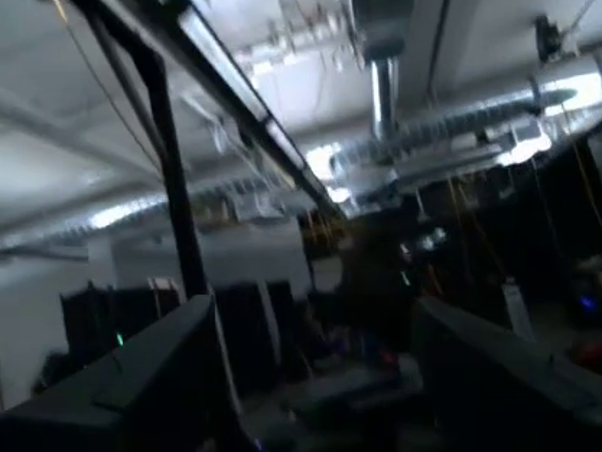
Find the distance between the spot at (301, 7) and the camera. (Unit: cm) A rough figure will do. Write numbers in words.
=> Two hundred ninety-nine centimetres
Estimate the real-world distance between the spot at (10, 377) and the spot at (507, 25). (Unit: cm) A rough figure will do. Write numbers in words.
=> Five hundred thirty-six centimetres
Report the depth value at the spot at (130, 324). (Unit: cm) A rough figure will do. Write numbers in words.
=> Three hundred fifty-one centimetres
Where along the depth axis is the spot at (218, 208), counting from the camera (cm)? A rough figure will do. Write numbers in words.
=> Five hundred fifty-two centimetres
